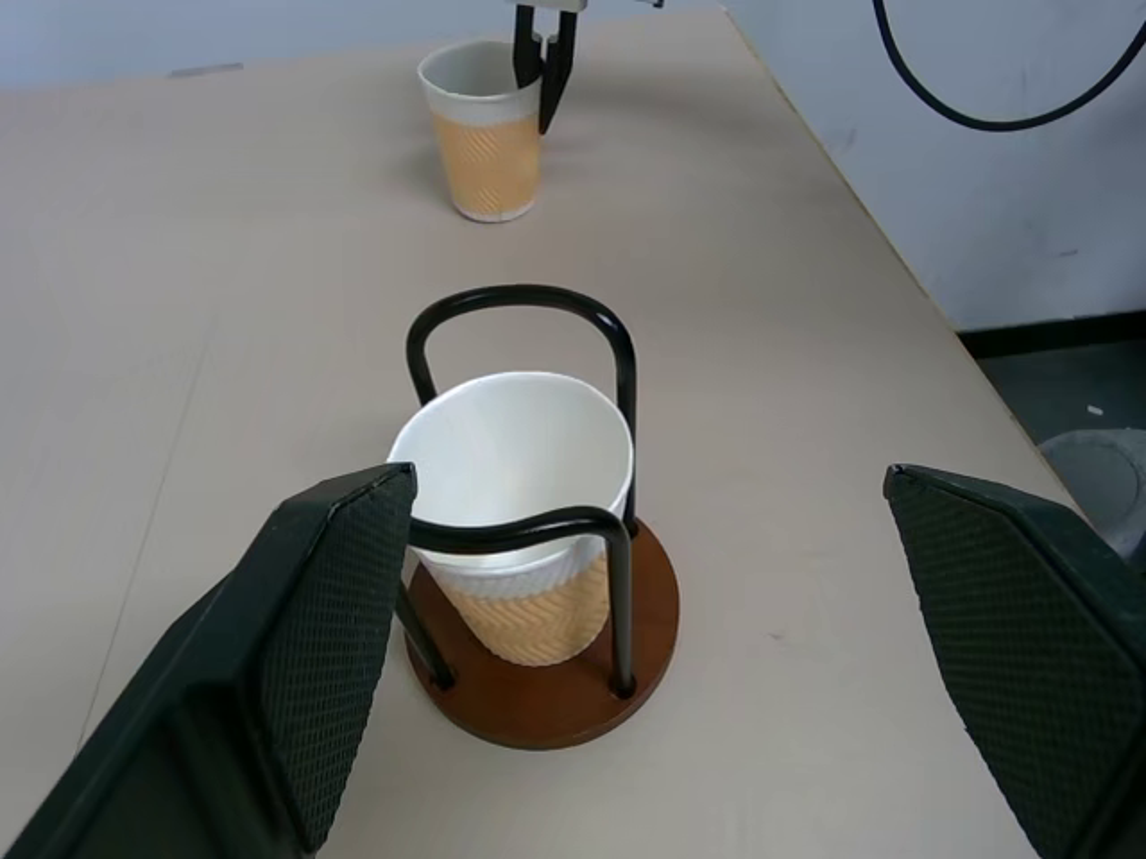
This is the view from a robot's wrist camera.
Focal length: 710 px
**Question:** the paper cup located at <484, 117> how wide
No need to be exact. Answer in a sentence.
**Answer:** The real-world width of the paper cup located at <484, 117> is close to 6 cm.

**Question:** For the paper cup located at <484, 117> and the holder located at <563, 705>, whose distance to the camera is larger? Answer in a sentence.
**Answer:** Checking the paper cup located at <484, 117> against the holder located at <563, 705>, the farther from the camera turns out to be the paper cup.

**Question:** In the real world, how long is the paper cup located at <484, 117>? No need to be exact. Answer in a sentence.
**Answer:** Measured end to end, the paper cup located at <484, 117> is approximately 11 cm.

